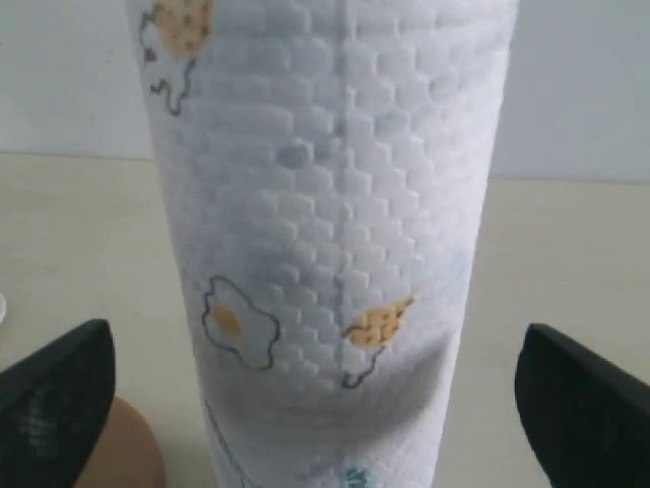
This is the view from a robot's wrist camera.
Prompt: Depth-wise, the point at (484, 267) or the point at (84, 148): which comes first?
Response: The point at (484, 267)

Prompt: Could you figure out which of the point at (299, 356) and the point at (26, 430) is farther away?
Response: The point at (299, 356)

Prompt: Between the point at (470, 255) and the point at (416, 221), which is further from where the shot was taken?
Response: The point at (470, 255)

